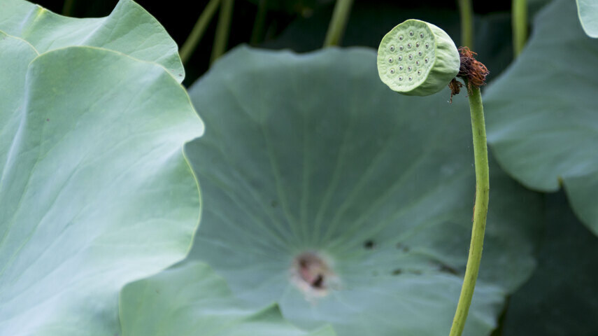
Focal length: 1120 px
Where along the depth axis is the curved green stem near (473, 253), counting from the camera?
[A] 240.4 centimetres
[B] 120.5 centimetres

B

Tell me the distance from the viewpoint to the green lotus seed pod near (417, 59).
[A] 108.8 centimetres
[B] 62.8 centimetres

A

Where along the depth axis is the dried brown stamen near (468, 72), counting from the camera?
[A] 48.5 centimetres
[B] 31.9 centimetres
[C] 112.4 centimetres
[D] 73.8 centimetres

C

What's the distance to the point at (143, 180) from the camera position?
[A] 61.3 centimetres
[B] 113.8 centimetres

B

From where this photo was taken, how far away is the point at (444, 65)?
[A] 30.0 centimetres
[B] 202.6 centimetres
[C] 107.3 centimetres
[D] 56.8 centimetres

C

